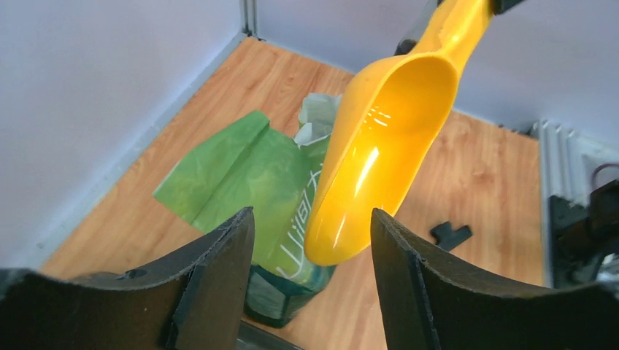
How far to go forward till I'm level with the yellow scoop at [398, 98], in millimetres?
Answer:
Approximately 59 mm
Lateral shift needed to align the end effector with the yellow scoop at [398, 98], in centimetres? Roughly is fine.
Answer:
Right 5 cm
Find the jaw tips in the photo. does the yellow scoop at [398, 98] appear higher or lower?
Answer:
Higher
